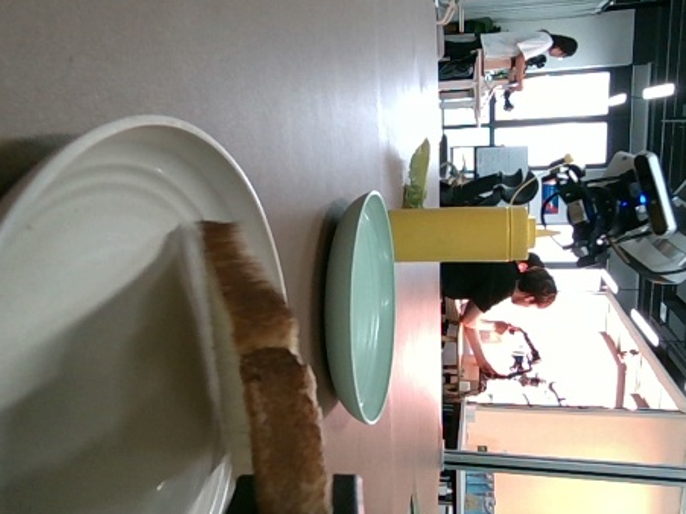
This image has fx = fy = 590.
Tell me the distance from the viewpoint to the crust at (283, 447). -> 0.134 meters
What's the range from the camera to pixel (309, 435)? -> 0.137 meters
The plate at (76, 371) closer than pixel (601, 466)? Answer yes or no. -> yes
